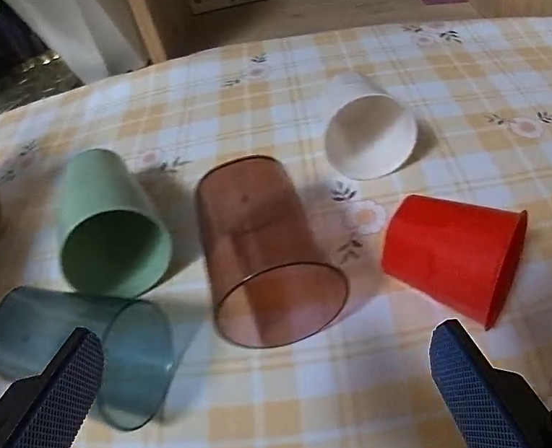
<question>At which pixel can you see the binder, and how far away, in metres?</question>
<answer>There isn't a binder in this view.</answer>
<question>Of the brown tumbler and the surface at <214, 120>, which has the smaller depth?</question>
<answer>Closer: the brown tumbler</answer>
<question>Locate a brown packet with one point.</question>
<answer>I can't see the brown packet here.</answer>
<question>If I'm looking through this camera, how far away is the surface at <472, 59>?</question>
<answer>0.394 metres from the camera.</answer>
